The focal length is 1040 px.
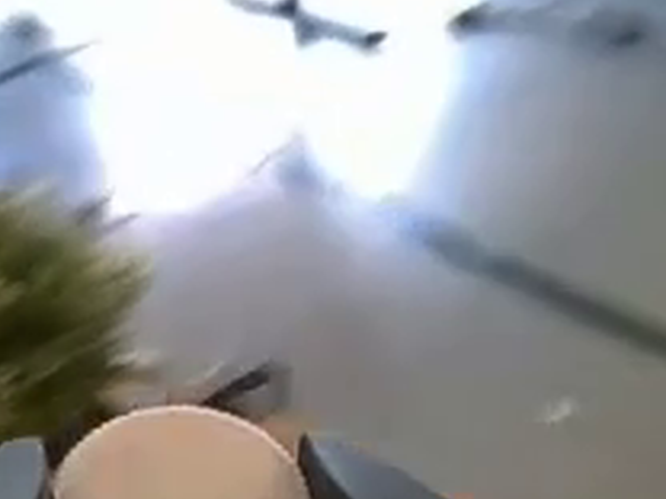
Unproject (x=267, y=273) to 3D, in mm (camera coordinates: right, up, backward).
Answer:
(-150, -52, -2292)

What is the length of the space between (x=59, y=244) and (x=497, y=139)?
2.214 meters

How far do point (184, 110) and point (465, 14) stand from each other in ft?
3.067

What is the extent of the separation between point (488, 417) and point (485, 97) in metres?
1.194

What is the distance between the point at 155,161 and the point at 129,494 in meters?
2.646

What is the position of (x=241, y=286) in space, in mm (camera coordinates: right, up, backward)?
(-203, -79, -2259)

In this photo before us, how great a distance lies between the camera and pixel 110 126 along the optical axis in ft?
9.397

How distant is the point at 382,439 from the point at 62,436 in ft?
4.386

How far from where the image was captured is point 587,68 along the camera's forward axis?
9.837 ft

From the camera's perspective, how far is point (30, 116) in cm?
292.5

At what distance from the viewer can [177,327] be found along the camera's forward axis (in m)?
2.140

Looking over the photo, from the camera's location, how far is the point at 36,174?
8.758 feet

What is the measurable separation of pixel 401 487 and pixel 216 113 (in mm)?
2841

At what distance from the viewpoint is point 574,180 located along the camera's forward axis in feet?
8.363

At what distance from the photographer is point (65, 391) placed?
23.04 inches

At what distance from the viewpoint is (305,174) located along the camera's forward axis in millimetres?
2619

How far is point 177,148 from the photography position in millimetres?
2750

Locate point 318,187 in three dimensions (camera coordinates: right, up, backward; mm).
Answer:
(-47, 149, -2564)
